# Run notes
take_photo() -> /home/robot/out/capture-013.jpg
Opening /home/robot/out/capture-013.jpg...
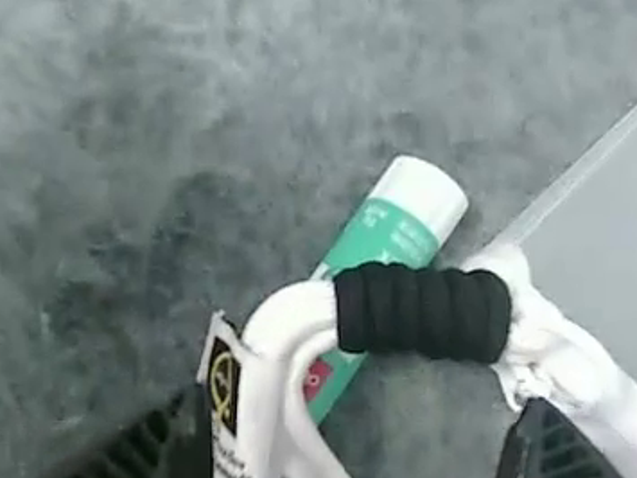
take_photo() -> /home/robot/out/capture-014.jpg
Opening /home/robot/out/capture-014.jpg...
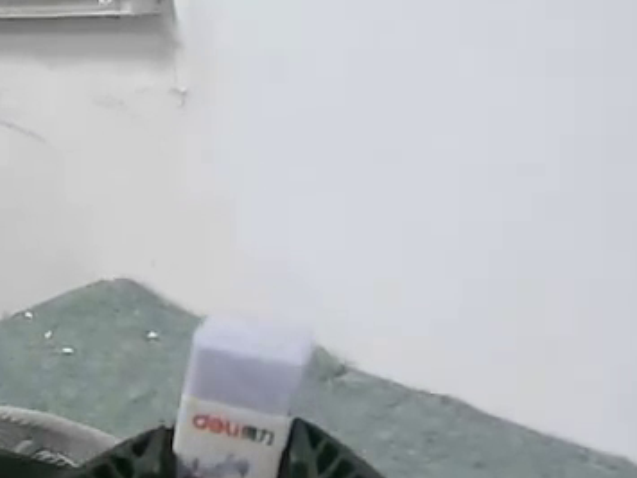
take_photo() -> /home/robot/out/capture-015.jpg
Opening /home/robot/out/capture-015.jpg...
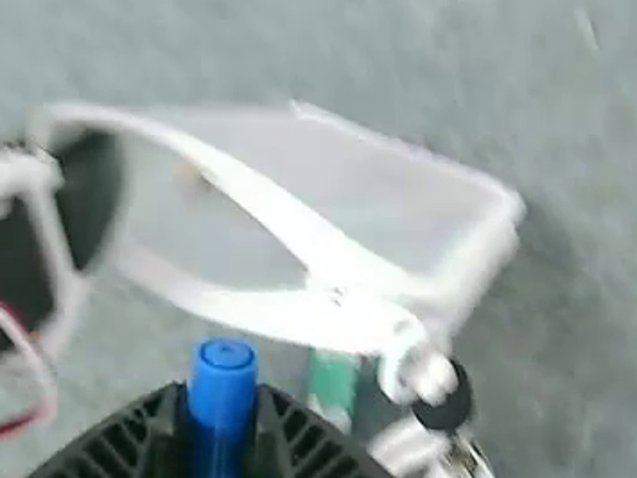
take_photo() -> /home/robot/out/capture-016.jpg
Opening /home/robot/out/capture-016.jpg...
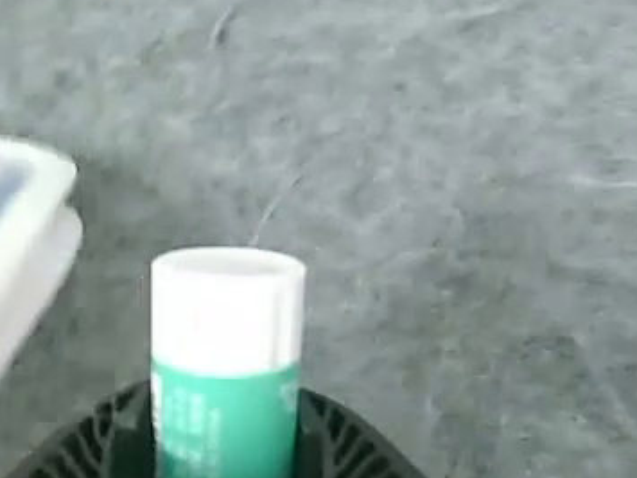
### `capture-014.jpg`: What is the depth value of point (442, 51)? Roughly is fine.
It's 57 centimetres away.

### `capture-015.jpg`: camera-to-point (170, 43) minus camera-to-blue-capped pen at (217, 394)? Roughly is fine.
45 centimetres behind.

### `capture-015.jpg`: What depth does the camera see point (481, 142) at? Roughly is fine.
Estimated at 49 centimetres.

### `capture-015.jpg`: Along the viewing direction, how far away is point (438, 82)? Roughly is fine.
I'd say 52 centimetres.

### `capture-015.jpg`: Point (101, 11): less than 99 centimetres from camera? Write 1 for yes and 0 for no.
1

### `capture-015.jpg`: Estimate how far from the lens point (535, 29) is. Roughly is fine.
It's about 53 centimetres away.

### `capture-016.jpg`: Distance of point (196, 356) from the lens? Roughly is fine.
Its depth is about 12 centimetres.

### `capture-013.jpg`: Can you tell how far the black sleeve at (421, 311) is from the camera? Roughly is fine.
15 centimetres, roughly.

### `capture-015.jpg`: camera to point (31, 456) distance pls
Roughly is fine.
40 centimetres, roughly.

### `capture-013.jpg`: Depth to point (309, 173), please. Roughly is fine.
19 centimetres from the camera.

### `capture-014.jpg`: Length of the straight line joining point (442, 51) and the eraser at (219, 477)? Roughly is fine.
Roughly 49 centimetres in a straight line.

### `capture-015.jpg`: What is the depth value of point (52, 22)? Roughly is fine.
Its depth is about 59 centimetres.

